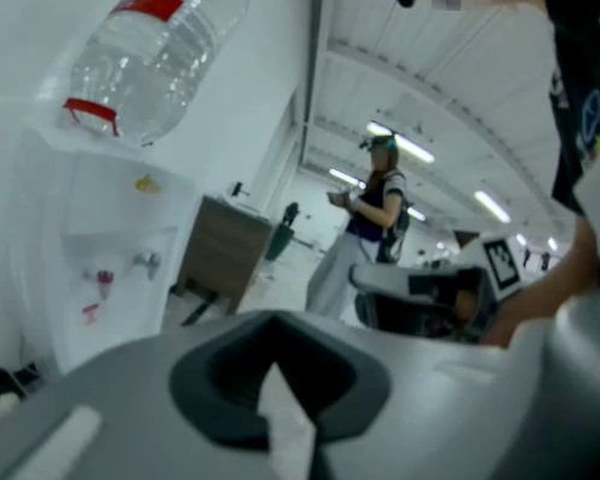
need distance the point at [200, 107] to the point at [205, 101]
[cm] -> About 3.8 centimeters apart.
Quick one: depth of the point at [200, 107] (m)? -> The depth is 0.570 meters.
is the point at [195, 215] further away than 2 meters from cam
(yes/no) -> No
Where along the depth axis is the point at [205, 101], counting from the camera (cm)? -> Around 57.4 centimeters.
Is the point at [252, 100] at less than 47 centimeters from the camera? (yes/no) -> No
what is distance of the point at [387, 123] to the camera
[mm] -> Roughly 2696 millimeters from the viewpoint.
